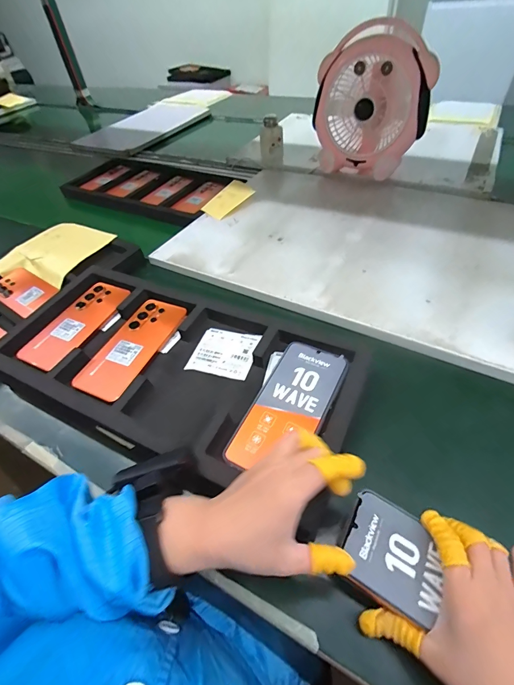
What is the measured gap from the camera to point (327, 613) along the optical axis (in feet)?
1.011

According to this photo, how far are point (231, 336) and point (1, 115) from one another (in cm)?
197.8

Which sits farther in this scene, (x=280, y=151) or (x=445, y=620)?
(x=280, y=151)

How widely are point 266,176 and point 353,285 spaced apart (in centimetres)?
52.5

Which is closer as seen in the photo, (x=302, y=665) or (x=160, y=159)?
(x=302, y=665)

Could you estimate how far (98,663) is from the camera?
19.6 cm

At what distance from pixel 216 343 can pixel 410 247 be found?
392mm

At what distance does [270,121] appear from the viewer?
0.867 meters

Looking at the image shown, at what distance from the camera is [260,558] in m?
0.238

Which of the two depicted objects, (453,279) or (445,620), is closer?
(445,620)

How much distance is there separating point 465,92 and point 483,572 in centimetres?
243.0

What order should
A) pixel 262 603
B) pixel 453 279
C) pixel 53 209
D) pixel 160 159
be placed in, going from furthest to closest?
pixel 53 209
pixel 160 159
pixel 453 279
pixel 262 603

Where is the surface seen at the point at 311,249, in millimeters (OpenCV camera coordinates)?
(101, -173, 608)

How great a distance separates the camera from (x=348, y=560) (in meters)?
0.239

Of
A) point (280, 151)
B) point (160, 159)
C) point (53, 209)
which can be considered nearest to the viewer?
point (280, 151)

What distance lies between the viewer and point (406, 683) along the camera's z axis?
263 mm

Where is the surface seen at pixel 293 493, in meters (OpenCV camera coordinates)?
(0.027, 0.111, 0.240)

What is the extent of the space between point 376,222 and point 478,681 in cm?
64.3

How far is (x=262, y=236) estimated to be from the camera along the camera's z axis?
2.164ft

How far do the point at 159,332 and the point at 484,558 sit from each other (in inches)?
16.73

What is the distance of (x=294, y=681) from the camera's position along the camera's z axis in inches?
15.05

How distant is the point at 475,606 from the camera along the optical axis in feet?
0.770

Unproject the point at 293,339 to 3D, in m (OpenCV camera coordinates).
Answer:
(0.047, -0.003, 0.425)
